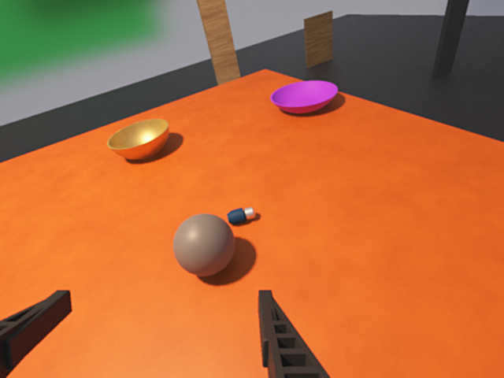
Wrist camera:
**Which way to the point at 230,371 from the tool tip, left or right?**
right

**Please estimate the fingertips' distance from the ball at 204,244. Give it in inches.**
5.5 inches

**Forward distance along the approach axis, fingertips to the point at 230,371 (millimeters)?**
84 millimeters

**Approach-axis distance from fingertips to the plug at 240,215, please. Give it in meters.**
0.221 meters

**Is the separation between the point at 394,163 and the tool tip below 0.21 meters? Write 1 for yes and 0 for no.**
0

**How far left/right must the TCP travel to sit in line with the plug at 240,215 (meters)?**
0.031 meters to the right

